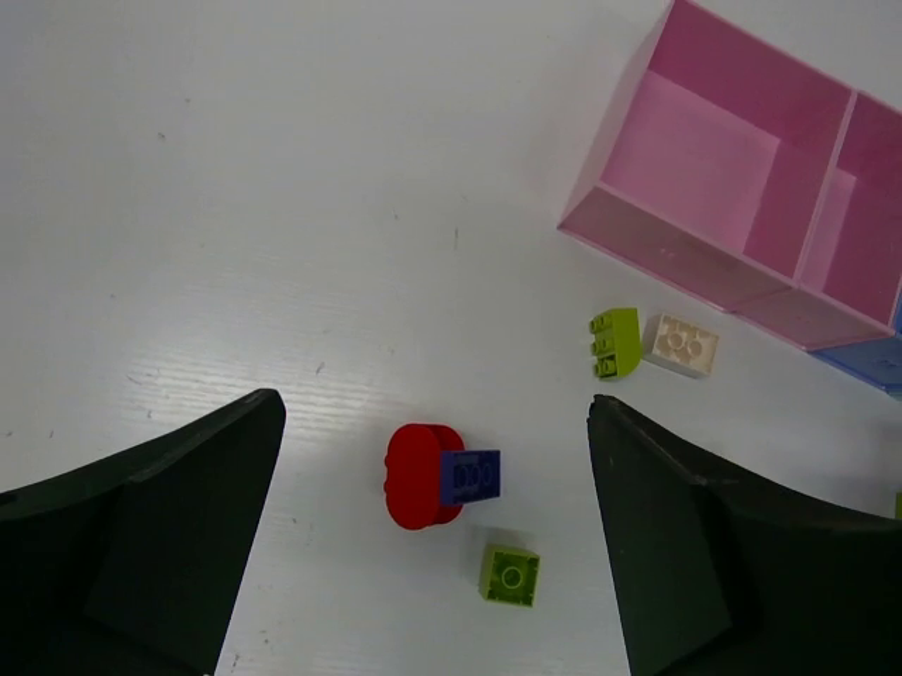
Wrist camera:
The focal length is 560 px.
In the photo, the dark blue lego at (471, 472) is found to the right of the gripper.
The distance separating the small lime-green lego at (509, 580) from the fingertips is 25.1 cm.
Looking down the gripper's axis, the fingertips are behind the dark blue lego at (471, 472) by 7.5 cm.
